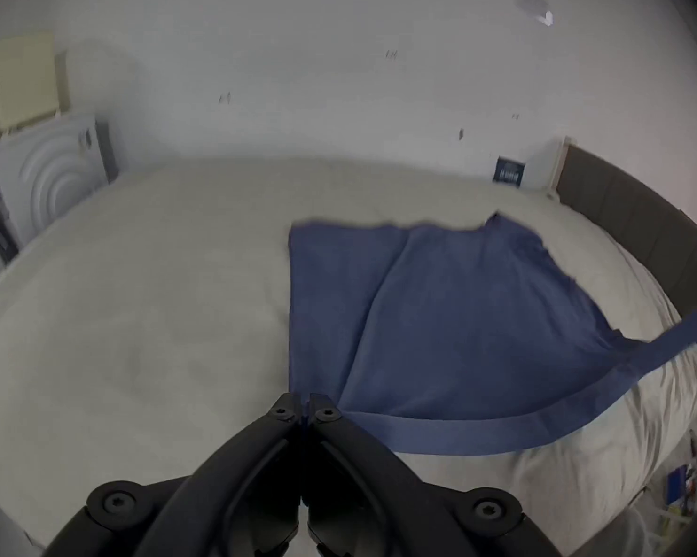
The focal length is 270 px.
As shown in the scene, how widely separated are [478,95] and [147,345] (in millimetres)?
1334

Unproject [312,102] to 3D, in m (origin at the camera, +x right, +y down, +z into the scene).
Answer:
(-0.118, -0.680, 0.884)

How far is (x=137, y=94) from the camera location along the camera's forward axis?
2.352 ft

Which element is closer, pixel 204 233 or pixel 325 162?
pixel 204 233

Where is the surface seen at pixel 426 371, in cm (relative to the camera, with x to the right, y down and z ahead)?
(9.1, 10.4, 28.7)

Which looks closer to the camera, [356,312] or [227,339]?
[227,339]

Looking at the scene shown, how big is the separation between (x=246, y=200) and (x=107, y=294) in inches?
14.58

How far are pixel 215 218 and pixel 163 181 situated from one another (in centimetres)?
38.2

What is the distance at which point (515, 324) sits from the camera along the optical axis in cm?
36.5

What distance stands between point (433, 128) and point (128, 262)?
113.7cm

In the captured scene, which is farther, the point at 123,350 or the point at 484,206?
the point at 484,206

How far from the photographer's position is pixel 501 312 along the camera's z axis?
0.38 metres

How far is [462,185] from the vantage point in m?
0.89

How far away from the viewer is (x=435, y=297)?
0.39 meters

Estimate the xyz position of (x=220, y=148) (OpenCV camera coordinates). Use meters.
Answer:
(-0.524, -0.554, 0.950)

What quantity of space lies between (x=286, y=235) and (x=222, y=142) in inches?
31.22

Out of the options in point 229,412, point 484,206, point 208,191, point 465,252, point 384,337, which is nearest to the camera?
point 229,412

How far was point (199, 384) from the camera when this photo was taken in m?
0.23

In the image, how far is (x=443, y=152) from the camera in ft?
3.42

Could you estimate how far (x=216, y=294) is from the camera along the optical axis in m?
0.33

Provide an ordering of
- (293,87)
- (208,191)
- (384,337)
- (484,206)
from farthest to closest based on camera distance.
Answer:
(293,87), (484,206), (208,191), (384,337)

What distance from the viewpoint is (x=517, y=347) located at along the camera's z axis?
0.33 m

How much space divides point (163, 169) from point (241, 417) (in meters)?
0.95
